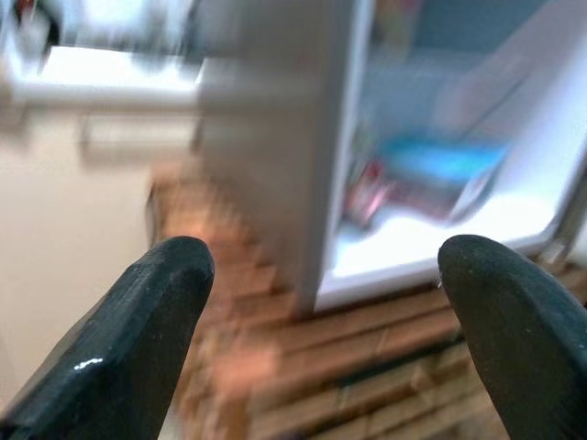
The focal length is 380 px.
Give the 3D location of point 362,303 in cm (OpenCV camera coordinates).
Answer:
(6.6, 8.6, 38.4)

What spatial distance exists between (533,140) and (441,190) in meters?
0.186

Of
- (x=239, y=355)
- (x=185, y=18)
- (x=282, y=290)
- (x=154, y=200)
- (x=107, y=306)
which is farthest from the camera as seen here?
(x=185, y=18)

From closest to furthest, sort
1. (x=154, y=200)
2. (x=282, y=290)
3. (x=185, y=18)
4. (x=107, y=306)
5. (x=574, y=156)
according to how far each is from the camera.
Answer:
(x=107, y=306) → (x=282, y=290) → (x=574, y=156) → (x=154, y=200) → (x=185, y=18)

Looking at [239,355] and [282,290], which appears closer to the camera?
[239,355]

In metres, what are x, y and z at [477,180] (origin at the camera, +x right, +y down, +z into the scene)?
(0.209, -0.048, 0.437)

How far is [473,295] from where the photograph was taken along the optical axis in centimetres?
8.7

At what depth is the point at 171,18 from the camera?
85.5cm

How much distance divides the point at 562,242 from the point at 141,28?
3.001ft

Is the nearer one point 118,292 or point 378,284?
point 118,292

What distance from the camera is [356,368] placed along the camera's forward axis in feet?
1.059

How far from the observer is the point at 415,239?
42.5 cm

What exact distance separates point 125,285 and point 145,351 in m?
0.014

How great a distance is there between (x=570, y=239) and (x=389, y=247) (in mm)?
275

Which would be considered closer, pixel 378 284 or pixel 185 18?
pixel 378 284

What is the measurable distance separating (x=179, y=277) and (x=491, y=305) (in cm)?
6.7

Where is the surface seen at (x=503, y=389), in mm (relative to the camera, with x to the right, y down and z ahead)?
(42, 35, 76)

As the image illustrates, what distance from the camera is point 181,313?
79mm

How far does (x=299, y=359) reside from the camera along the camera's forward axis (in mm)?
304

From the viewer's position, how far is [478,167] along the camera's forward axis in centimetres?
43.0

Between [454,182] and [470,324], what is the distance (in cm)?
37.7

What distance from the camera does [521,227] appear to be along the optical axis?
1.610ft

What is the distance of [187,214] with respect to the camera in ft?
1.665
